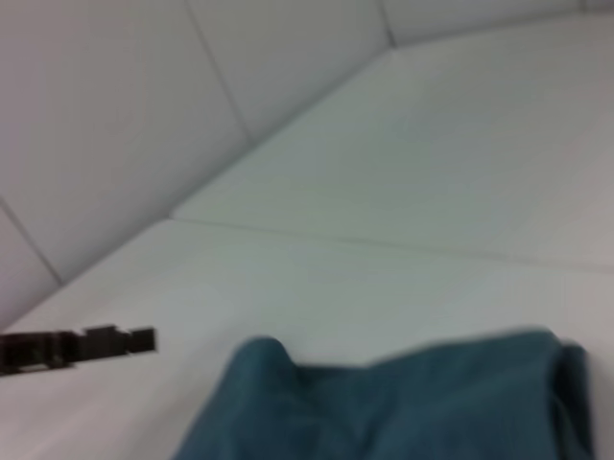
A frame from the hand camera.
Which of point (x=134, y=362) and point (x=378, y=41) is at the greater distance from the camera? That's point (x=378, y=41).
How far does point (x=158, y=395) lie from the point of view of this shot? It's about 19.8 in away.
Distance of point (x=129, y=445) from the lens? The camera is 18.2 in from point (x=129, y=445).
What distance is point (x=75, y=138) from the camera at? Close to 33.0 in.
